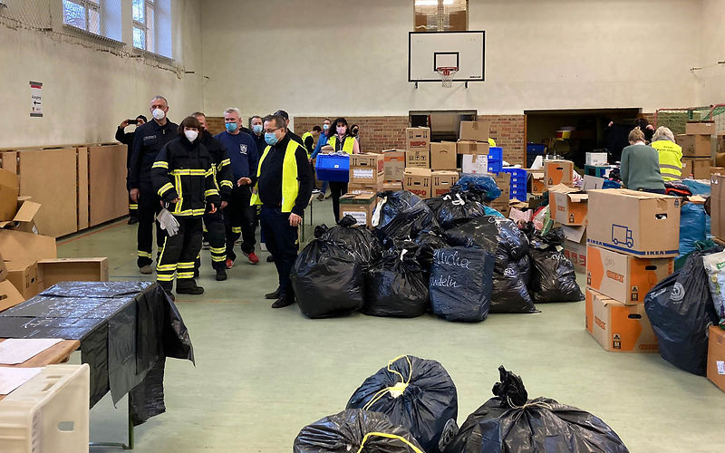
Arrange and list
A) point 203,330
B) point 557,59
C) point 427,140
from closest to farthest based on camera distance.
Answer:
point 203,330 → point 427,140 → point 557,59

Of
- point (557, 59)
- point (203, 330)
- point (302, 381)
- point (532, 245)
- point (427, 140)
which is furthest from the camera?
point (557, 59)

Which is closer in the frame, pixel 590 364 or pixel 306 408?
pixel 306 408

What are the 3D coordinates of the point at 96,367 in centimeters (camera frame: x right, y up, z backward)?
(-91, -48, -225)

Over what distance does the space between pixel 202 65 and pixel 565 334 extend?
38.4ft

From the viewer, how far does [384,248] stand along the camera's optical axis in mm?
5527

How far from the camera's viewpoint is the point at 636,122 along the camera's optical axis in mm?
12039

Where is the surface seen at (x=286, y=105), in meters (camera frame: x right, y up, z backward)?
(-1.62, 2.60, -14.17)

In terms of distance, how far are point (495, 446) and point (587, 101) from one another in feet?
43.3

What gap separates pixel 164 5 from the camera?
1223 centimetres

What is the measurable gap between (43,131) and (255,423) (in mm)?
6497

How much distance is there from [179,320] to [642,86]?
1315 centimetres

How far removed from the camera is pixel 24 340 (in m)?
2.08

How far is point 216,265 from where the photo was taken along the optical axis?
20.2ft

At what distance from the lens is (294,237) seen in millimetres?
5223

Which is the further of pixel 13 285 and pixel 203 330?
pixel 203 330

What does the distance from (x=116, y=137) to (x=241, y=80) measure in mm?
5326

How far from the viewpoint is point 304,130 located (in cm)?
1416

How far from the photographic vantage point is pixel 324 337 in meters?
4.41

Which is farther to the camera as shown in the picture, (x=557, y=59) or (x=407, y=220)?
(x=557, y=59)

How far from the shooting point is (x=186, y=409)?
3.23 meters

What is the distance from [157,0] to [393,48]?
4.83 meters

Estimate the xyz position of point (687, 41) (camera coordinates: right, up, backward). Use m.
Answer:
(6.72, 3.84, -13.66)
